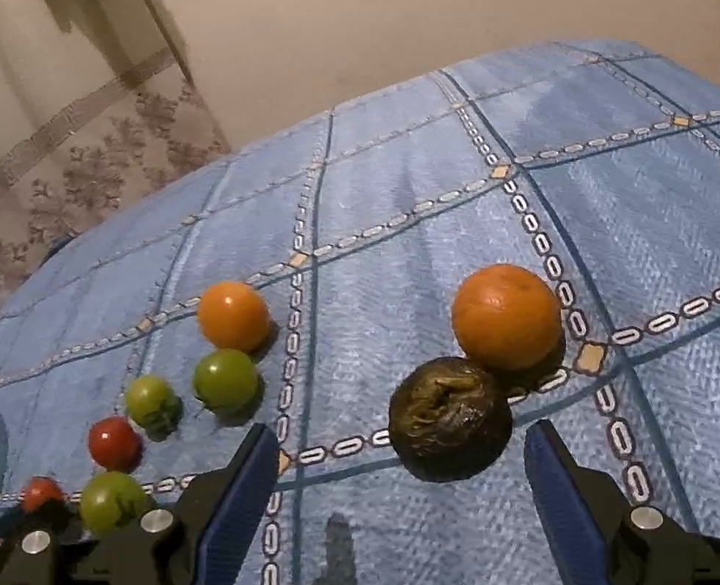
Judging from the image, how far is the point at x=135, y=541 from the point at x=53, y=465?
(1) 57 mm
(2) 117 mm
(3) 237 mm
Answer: (3)
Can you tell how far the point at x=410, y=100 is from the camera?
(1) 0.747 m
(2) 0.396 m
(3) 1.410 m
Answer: (2)
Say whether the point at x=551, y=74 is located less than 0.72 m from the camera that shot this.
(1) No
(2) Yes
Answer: (2)
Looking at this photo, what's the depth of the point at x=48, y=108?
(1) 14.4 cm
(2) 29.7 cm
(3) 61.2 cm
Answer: (3)
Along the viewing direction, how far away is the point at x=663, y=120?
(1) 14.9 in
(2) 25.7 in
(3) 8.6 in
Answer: (3)
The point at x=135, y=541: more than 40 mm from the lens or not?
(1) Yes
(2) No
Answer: (1)
